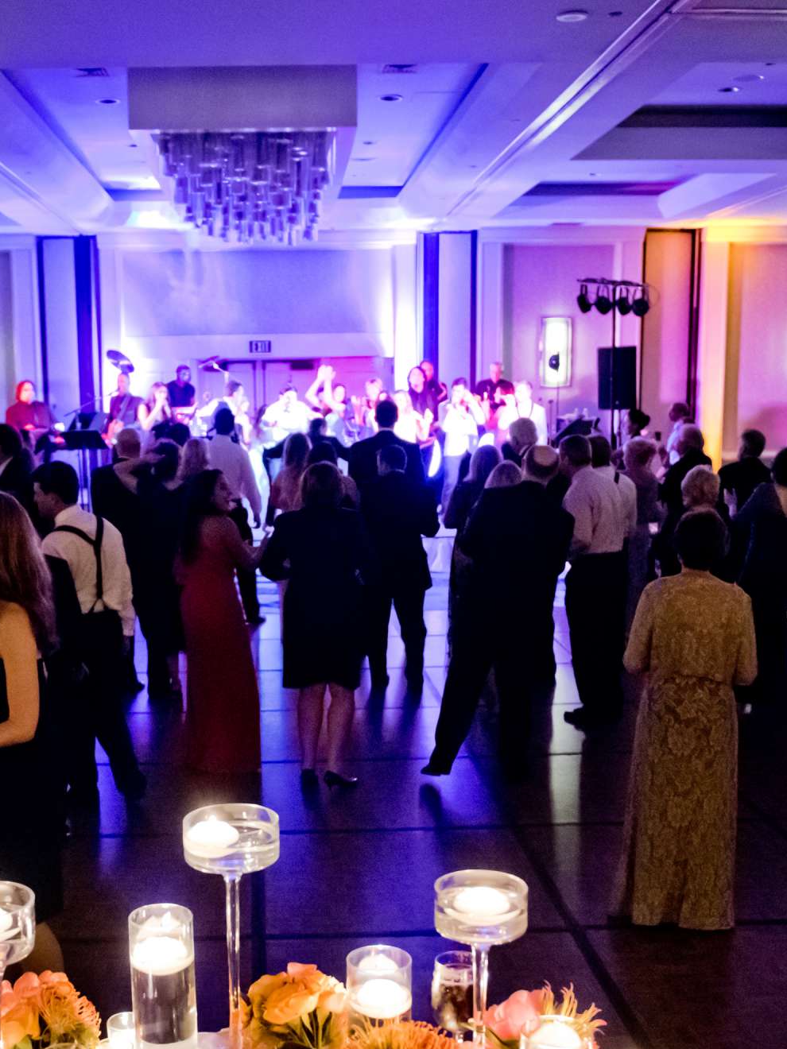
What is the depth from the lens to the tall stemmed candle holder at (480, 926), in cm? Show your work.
Edge pixels: (480, 869), (480, 1021)
Actual span across the line of sight ≈ 25.4 cm
Apparent span = 1021 - 869 = 152 px
Focal length ≈ 1290 px
Depth = focal length × actual span / apparent span = 1290 × 25.4 / 152 = 215.6 cm
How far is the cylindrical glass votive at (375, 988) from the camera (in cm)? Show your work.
Edge pixels: (378, 944), (378, 1023)
Actual span across the line of sight ≈ 13.4 cm
Apparent span = 1023 - 944 = 79 px
Depth = focal length × actual span / apparent span = 1290 × 13.4 / 79 = 218.8 cm
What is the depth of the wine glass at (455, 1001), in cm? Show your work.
Edge pixels: (461, 950), (459, 1040)
Actual span across the line of sight ≈ 15.8 cm
Apparent span = √((461 - 459)² + (1040 - 950)²) = 90 px
Depth = focal length × actual span / apparent span = 1290 × 15.8 / 90 = 226.5 cm
